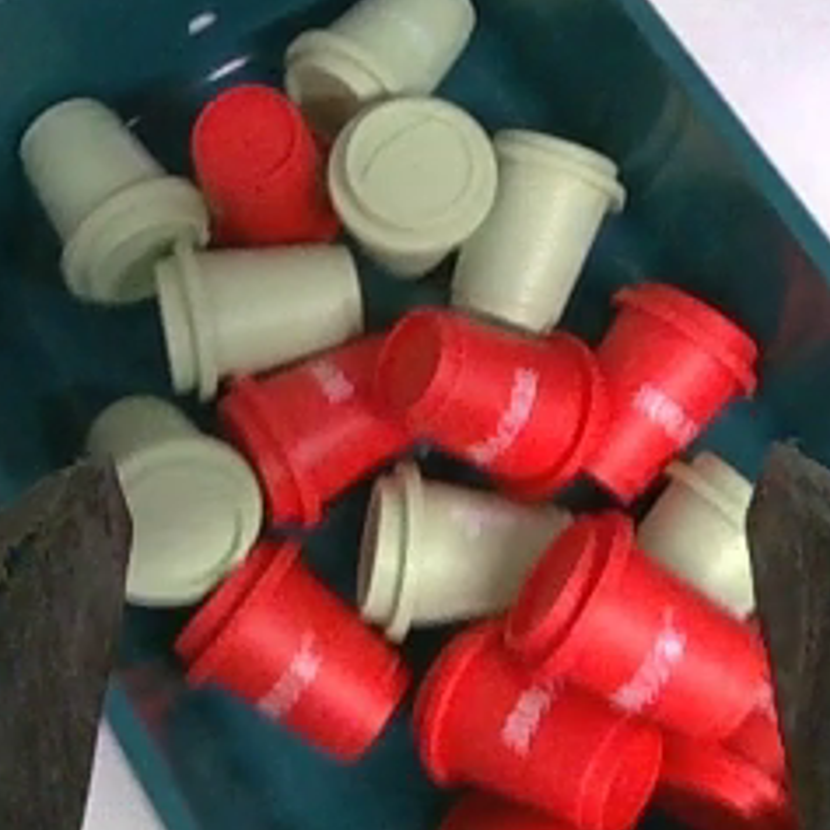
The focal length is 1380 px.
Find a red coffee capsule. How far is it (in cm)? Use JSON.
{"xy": [611, 621], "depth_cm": 25.7}
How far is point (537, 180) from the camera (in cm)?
30.6
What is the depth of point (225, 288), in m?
0.30
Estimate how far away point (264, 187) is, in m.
0.30
